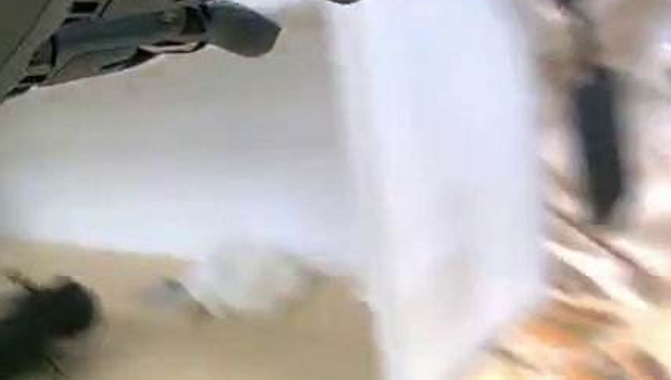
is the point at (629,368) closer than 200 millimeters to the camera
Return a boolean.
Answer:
false
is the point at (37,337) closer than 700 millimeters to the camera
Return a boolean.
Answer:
true
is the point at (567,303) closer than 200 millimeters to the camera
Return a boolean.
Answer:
false
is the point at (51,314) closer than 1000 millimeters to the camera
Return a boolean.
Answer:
true
